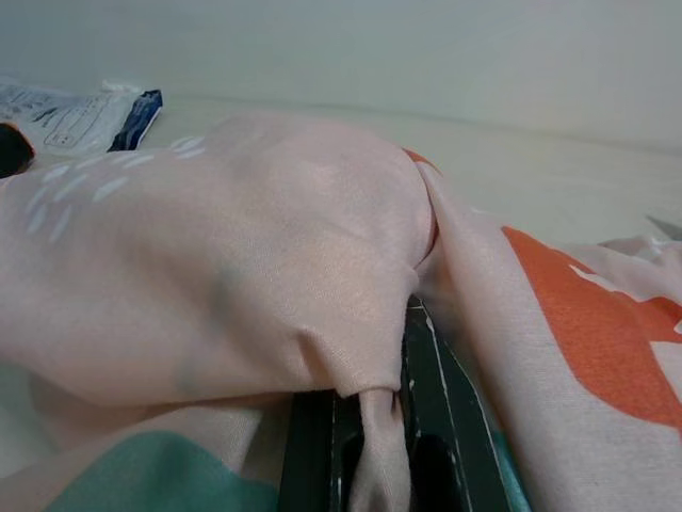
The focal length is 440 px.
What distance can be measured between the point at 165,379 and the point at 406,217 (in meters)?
0.061

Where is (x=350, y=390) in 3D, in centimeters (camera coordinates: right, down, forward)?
(0.1, 2.0, 6.6)

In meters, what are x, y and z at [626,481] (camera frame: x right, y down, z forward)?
(0.042, 0.034, 0.065)

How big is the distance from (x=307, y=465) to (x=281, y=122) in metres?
0.089

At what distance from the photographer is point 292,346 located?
6.9 centimetres

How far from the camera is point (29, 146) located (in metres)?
0.576

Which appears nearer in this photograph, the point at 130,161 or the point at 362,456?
the point at 362,456

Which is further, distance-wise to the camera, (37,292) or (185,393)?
(37,292)

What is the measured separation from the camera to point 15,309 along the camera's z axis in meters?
0.100

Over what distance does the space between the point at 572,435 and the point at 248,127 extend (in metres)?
0.105

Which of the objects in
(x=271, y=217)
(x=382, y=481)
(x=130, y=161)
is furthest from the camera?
(x=130, y=161)

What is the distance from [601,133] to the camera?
3.023ft

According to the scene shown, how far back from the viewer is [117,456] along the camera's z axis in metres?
0.080

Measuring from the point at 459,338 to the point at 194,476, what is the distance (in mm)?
57

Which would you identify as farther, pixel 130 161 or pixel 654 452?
pixel 130 161

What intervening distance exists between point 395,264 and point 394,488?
1.48 inches

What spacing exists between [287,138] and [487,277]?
0.190 feet

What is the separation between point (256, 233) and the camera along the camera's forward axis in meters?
0.081

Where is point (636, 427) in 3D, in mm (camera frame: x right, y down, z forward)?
(48, 28, 71)

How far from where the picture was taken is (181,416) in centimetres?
8.3

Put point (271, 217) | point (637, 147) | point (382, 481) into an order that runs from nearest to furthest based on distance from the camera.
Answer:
point (382, 481)
point (271, 217)
point (637, 147)

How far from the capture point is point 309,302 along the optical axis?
2.78 inches

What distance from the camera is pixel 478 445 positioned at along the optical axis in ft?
0.209
